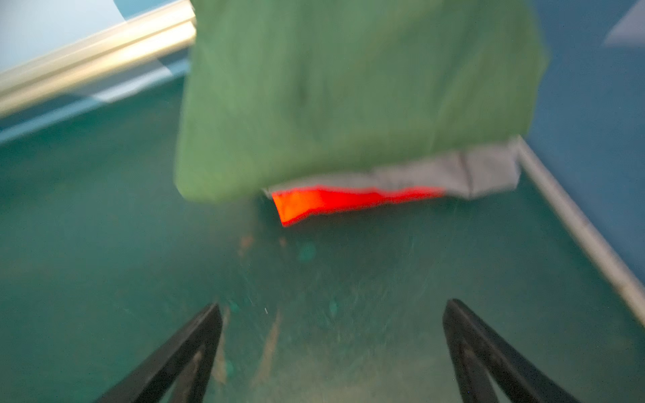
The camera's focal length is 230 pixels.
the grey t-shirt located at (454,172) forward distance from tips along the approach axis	10 cm
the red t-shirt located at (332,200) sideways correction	1 cm right
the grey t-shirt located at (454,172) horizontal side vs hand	Right
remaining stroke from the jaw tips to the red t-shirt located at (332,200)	12 cm
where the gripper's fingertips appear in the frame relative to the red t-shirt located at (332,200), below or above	Below
